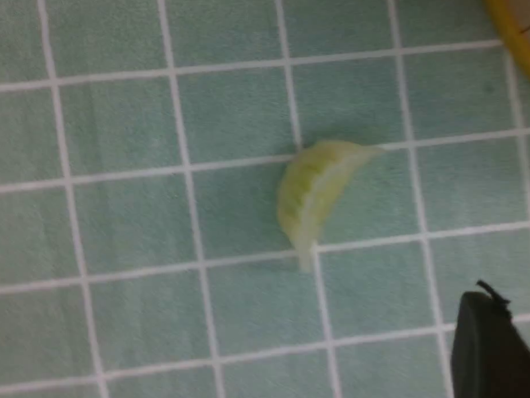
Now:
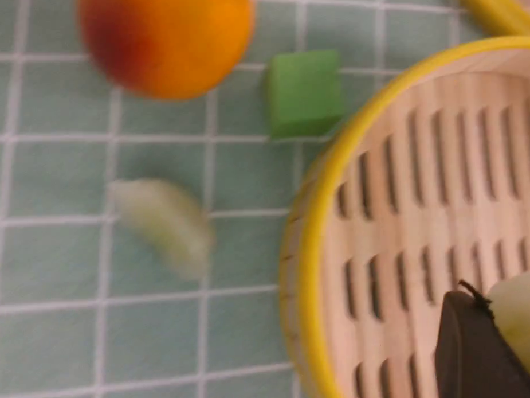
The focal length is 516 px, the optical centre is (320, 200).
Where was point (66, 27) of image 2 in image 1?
out of view
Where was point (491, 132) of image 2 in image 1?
out of view
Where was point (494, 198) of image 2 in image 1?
out of view
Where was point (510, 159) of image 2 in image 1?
out of view
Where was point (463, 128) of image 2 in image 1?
out of view
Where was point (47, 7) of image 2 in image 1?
out of view
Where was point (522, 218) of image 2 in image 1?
out of view
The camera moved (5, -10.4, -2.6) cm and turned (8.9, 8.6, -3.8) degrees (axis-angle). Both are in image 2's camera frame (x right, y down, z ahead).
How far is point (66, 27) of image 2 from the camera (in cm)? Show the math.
Match in image 1: out of view, so can't triangulate
Depth by eye ≈ 26.6 cm
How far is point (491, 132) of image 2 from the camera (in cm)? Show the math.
Match in image 1: out of view, so can't triangulate
Depth by eye ≈ 27.5 cm
